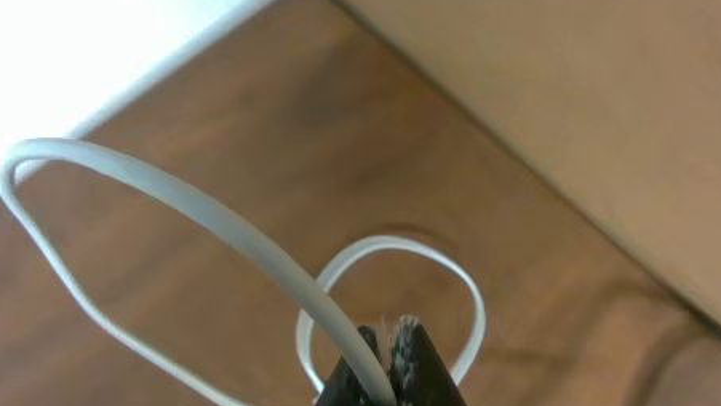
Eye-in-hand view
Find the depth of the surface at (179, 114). 34 centimetres
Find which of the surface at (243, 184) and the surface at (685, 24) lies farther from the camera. the surface at (243, 184)
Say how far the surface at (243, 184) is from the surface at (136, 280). 8 centimetres
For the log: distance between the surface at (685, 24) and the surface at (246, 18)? 28 centimetres
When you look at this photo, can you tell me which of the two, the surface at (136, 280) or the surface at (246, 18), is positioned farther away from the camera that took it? the surface at (246, 18)
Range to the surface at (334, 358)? 27 centimetres
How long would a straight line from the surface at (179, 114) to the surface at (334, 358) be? 19 centimetres
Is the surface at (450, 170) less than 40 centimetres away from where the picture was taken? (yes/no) yes
